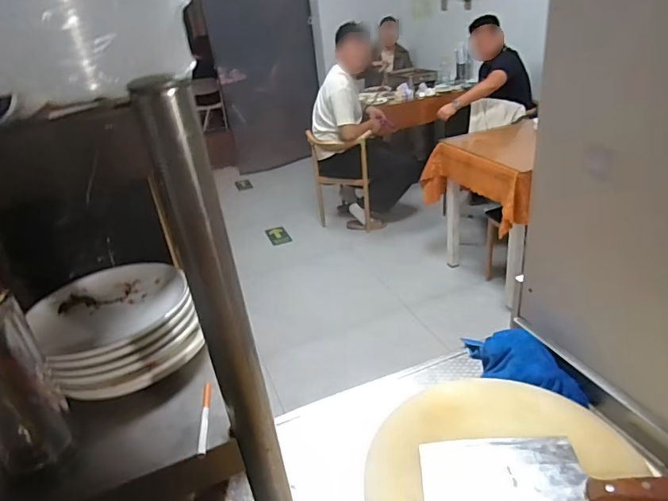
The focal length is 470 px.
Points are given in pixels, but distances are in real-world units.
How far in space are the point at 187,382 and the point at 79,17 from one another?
0.343m

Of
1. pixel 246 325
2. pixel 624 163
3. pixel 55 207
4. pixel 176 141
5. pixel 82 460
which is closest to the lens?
pixel 176 141

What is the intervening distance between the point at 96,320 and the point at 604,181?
706mm

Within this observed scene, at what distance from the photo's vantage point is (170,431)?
0.425 meters

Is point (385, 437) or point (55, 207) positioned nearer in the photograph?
point (55, 207)

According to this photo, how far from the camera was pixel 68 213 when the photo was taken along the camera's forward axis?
0.554 m

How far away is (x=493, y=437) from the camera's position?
69.3 cm

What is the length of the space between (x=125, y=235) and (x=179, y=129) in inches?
13.39

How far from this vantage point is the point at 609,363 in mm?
743

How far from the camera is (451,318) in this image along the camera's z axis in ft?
8.129

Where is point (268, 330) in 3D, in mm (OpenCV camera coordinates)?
(-296, 365, 2134)

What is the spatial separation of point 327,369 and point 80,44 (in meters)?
1.789

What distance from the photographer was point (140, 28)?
0.355 metres

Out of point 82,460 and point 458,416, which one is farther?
point 458,416

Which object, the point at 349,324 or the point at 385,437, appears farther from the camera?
the point at 349,324

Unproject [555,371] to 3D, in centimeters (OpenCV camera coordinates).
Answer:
(37.5, 20.5, 79.6)

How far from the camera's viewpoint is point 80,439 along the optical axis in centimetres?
41.4

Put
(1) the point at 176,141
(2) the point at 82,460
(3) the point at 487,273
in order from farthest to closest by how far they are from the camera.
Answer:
(3) the point at 487,273
(2) the point at 82,460
(1) the point at 176,141

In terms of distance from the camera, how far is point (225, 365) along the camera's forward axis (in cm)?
37.9

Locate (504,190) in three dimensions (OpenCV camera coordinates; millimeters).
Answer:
(738, -260, 2042)

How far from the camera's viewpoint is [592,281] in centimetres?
74.6

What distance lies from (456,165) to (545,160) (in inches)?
66.82

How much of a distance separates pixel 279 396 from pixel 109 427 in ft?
5.567
